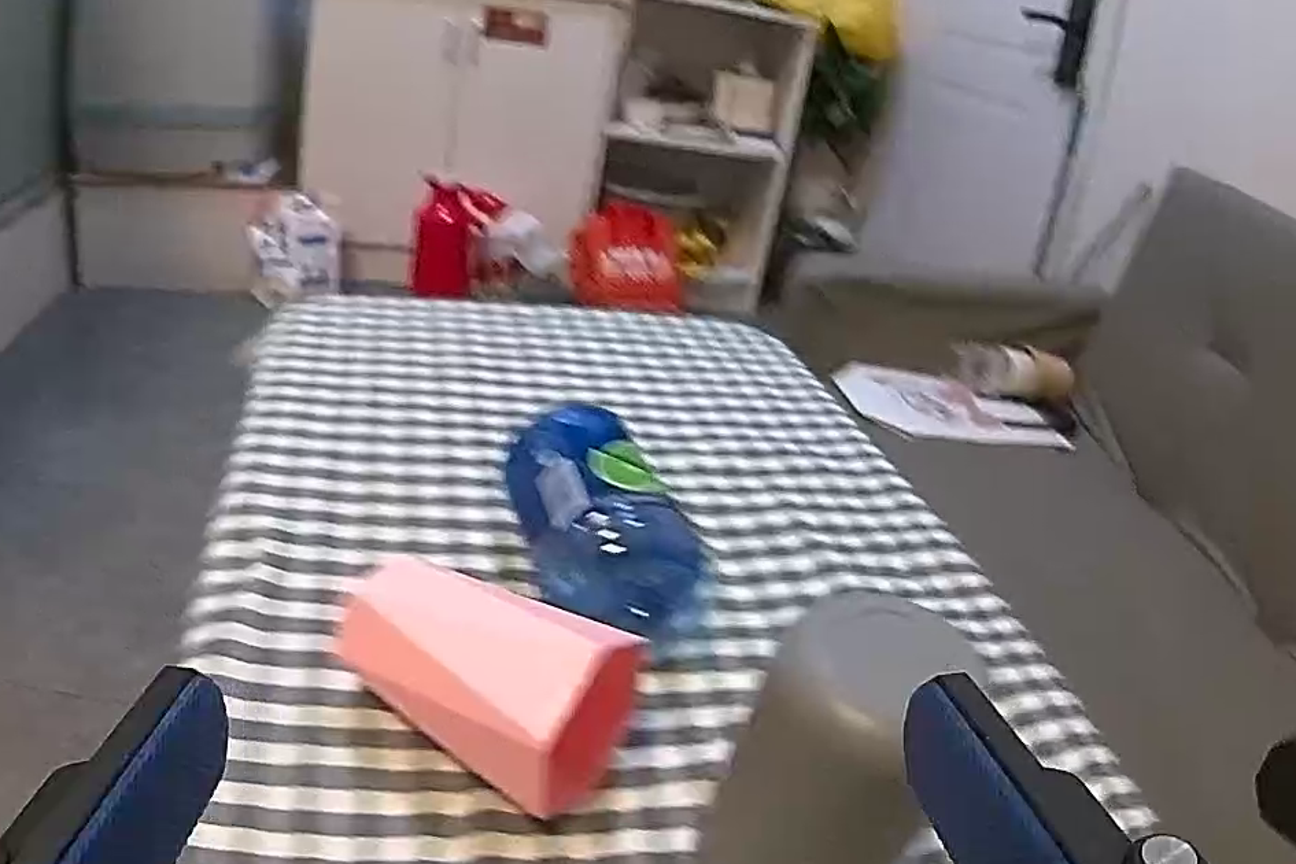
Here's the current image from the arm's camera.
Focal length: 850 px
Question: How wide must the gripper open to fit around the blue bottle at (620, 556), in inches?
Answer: 2.4 inches

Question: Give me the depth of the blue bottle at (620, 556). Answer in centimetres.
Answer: 31.7 centimetres

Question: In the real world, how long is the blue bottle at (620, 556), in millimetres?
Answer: 108 millimetres

